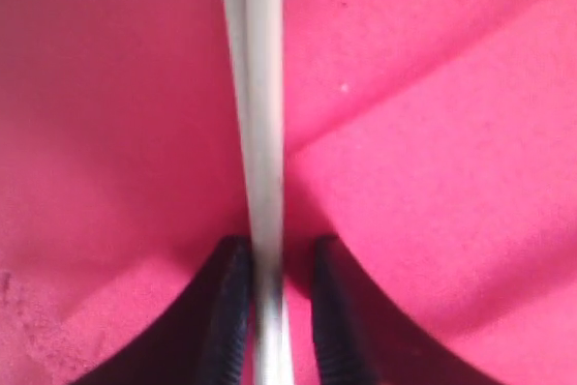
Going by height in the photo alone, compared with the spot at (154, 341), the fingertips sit higher.
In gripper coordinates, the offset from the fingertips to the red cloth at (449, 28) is 1.3 inches right, 2.2 inches up and 0.1 inches forward.
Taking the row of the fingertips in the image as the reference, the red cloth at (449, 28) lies above it.
